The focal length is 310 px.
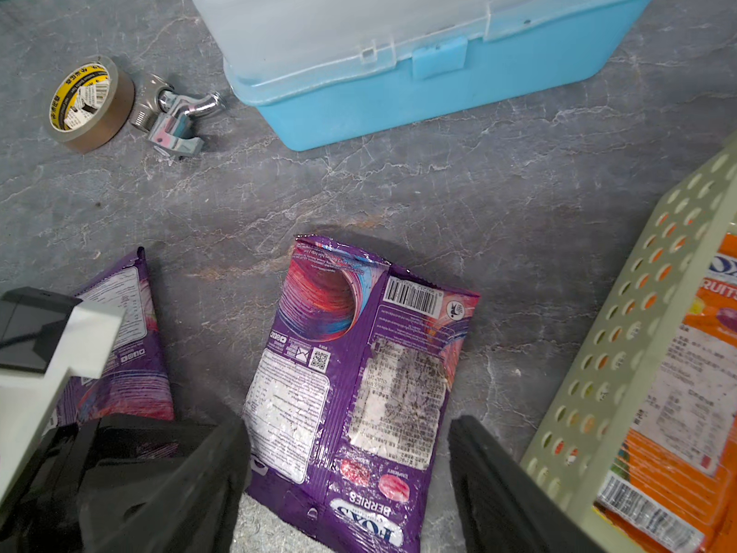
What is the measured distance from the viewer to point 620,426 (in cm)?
12.0

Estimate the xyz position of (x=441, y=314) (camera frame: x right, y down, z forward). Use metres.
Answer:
(0.046, 0.022, 0.201)

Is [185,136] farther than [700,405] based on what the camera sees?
Yes

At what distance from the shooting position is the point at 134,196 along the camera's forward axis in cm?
28.8

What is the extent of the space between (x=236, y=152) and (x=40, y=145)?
0.872 ft

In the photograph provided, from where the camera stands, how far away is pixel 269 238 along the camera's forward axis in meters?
0.254

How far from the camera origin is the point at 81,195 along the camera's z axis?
0.984 feet

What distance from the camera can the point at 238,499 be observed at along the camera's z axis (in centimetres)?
9.3

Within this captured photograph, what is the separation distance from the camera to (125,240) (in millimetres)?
278

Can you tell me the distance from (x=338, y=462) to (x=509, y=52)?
0.855ft

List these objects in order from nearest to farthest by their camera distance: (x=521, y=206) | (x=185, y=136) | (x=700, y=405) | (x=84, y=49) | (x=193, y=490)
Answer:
(x=193, y=490)
(x=700, y=405)
(x=521, y=206)
(x=185, y=136)
(x=84, y=49)

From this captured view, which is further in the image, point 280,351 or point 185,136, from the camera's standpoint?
point 185,136

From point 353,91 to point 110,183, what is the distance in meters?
0.271

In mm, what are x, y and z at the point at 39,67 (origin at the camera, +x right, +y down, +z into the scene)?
(-425, -251, 363)

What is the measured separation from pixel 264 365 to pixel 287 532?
4.05 inches

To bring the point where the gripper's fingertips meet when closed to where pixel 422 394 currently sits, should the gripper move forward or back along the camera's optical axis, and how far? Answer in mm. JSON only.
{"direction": "forward", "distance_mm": 95}

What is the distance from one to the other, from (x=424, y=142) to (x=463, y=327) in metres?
0.140

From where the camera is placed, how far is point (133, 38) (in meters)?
0.342

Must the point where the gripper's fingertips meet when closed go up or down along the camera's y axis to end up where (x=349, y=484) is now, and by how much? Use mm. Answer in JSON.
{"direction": "down", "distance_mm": 67}

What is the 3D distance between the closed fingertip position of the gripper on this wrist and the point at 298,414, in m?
0.112

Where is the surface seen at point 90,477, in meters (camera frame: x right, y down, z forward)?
(-0.125, 0.084, 0.132)

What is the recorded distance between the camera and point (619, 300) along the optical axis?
17.8 cm

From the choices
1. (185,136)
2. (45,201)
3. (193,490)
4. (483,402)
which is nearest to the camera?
(193,490)

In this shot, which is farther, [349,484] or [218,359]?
[218,359]

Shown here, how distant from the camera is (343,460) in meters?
0.188

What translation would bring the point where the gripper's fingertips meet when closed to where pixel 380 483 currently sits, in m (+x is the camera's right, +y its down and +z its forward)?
(0.012, 0.064, 0.088)
